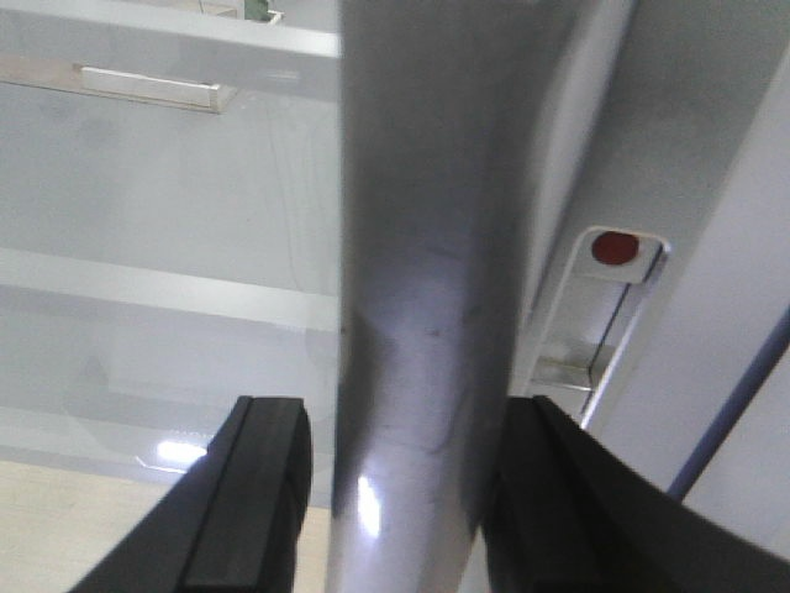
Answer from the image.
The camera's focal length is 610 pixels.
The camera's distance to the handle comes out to 7.0 cm.
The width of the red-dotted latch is 2.4 cm.
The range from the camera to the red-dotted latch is 19.0 cm.
